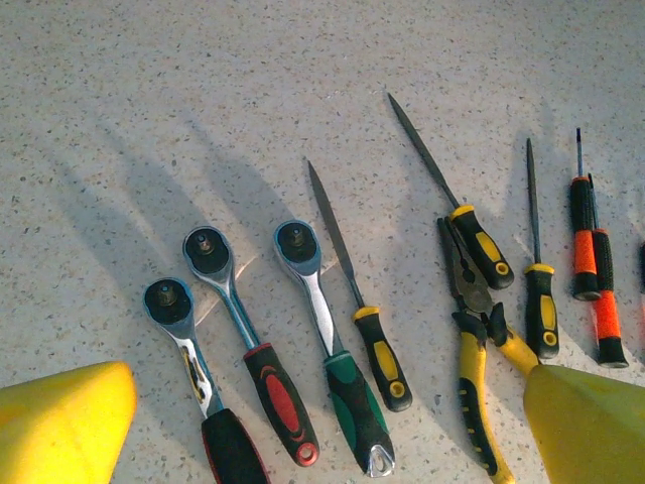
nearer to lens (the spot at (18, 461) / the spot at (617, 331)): the spot at (18, 461)
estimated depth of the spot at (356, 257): 26 centimetres
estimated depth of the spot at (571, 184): 29 centimetres
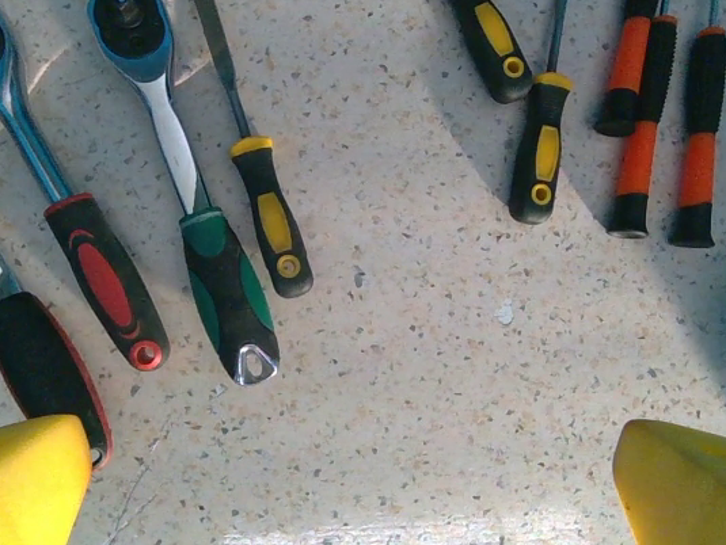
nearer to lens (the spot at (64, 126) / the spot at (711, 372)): the spot at (64, 126)
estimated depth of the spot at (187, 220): 19 centimetres
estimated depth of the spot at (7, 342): 17 centimetres
